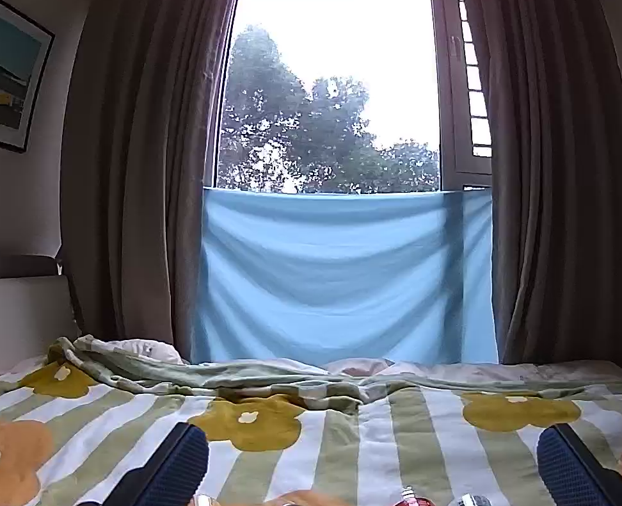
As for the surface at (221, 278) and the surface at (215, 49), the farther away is the surface at (221, 278).
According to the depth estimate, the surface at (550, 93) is 124 centimeters from the camera.
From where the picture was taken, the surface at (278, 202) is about 139 centimeters away.
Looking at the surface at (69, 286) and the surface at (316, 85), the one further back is the surface at (316, 85).
